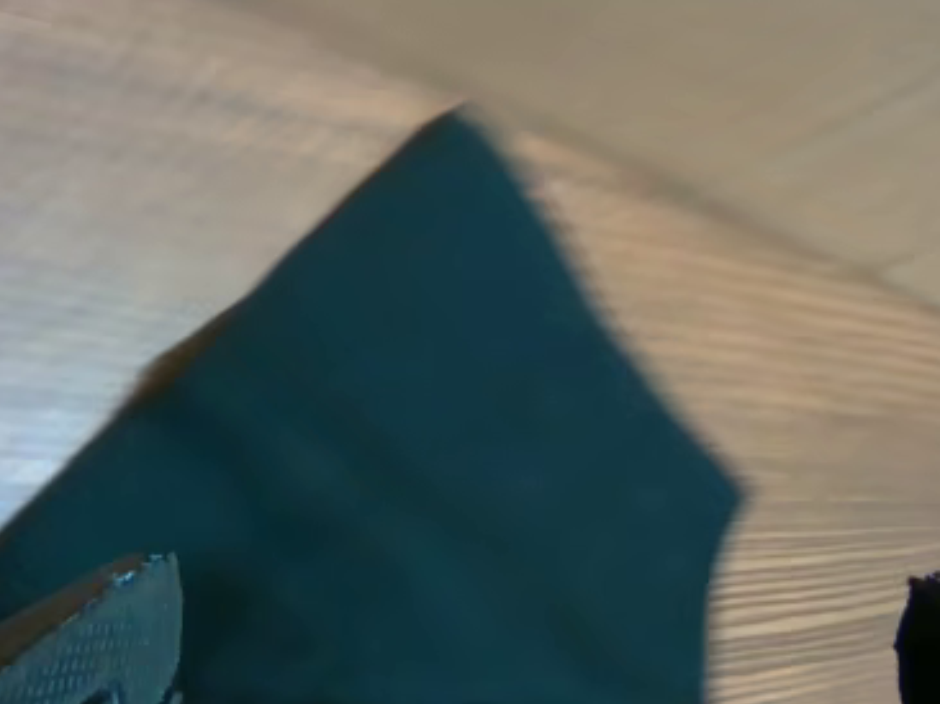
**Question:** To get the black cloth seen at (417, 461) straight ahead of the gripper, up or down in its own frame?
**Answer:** It's down.

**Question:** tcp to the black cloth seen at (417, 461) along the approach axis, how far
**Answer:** Approx. 9.7 cm.

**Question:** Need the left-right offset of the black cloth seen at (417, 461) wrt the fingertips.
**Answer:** Just about 3.1 cm to the left.

